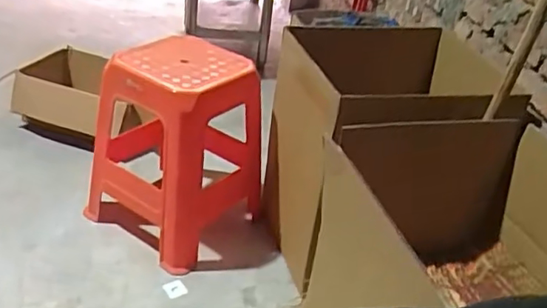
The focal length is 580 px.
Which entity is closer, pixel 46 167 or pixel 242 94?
pixel 242 94

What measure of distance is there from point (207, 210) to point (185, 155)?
0.702 ft

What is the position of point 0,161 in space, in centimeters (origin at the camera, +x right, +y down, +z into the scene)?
(-83.1, 2.4, 175.0)

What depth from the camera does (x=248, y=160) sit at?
1.582 meters

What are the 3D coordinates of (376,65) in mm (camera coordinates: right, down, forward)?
(296, -254, 1652)

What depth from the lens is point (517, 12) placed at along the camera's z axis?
1345mm

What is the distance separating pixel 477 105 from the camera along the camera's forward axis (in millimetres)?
1173

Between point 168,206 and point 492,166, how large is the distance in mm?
770

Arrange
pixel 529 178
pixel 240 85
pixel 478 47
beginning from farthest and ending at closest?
1. pixel 478 47
2. pixel 240 85
3. pixel 529 178

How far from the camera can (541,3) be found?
3.640 ft

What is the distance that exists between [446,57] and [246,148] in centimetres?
60.9

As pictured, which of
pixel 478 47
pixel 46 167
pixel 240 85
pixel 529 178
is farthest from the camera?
pixel 46 167

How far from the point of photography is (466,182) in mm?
1212

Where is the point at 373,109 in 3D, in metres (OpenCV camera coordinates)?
(0.200, -0.089, 1.147)

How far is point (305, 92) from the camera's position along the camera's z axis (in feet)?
5.029

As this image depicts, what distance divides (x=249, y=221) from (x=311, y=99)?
1.254 feet

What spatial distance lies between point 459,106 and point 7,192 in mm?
1202

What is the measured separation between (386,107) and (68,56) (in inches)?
47.30

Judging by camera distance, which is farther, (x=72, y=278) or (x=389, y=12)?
(x=389, y=12)

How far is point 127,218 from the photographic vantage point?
159.3cm

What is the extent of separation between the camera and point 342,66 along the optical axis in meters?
1.643

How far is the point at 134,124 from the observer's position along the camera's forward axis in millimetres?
1671

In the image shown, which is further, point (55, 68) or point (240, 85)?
point (55, 68)
